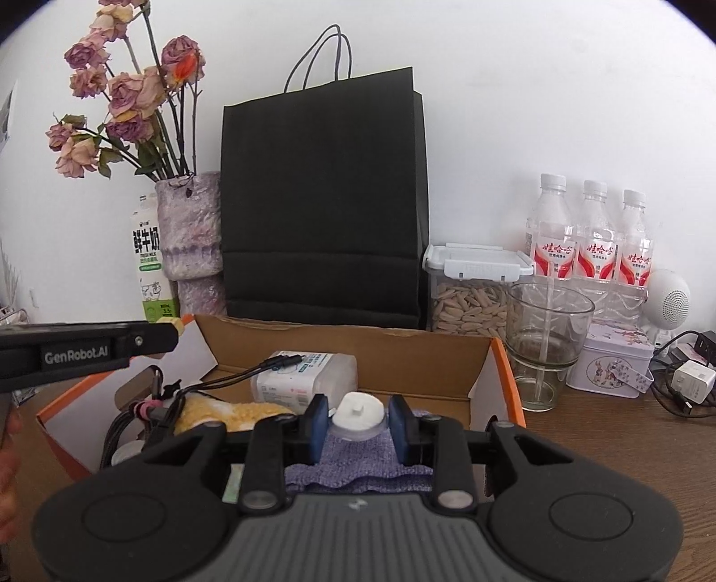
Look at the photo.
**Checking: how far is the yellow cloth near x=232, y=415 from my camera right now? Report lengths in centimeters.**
20.1 cm

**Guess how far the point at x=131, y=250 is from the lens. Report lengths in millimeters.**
602 mm

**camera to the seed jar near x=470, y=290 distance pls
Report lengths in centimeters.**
32.6 cm

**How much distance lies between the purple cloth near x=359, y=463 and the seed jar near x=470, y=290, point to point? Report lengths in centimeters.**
23.5 cm

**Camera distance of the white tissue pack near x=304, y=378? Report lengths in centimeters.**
27.1 cm

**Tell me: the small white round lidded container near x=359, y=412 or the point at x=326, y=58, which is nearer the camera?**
The small white round lidded container near x=359, y=412

